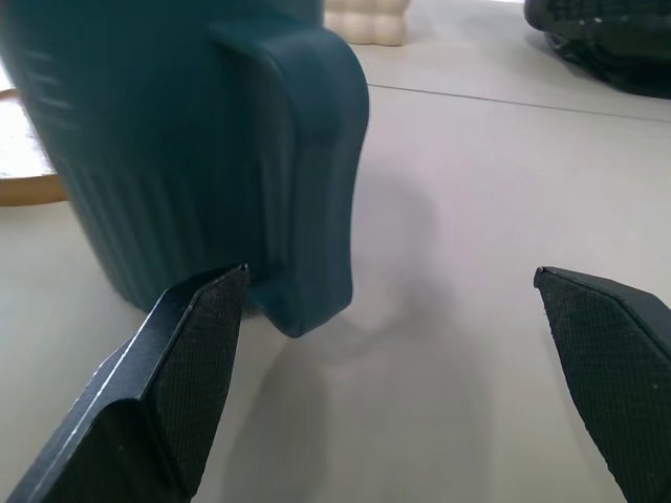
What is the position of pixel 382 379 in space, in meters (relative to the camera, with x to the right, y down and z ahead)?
(0.014, 0.035, 0.113)

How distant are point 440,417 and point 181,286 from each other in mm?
72

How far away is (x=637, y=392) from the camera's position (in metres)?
0.07

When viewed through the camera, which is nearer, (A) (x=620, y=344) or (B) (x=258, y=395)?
(A) (x=620, y=344)

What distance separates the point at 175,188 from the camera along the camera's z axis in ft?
0.29

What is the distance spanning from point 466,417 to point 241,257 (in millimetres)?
70

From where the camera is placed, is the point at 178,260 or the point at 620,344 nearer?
the point at 620,344

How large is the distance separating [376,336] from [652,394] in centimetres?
7.1

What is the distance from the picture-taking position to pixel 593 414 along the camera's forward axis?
0.08 m

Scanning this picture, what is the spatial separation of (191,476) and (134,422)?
1.6 centimetres

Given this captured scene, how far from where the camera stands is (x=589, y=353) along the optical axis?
0.256ft

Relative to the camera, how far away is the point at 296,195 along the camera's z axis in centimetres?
8.0

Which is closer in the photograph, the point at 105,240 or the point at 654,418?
the point at 654,418

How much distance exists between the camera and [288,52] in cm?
6.7

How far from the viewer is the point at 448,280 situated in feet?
0.47

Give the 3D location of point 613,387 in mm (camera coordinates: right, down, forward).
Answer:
(49, 24, 71)

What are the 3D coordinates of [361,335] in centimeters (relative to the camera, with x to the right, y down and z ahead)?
(0.9, 2.5, 12.4)

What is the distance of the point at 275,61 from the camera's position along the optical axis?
0.215 ft

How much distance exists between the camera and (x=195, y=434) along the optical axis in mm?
67

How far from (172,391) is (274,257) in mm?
42

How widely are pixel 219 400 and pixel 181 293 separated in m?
0.02
